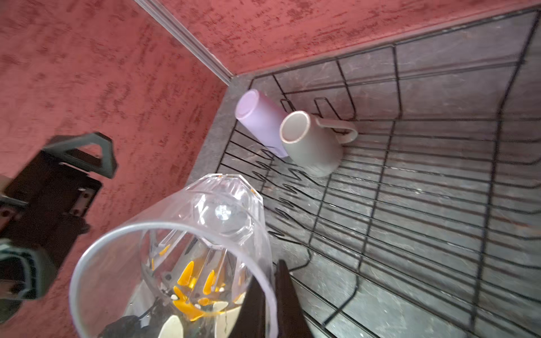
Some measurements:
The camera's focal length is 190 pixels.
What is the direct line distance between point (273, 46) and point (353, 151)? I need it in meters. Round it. 0.40 m
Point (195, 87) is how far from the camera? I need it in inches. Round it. 29 in
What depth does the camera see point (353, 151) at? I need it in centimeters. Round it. 35 cm
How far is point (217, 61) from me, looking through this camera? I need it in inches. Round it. 30 in
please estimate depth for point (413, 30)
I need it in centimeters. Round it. 37 cm
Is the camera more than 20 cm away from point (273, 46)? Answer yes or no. yes
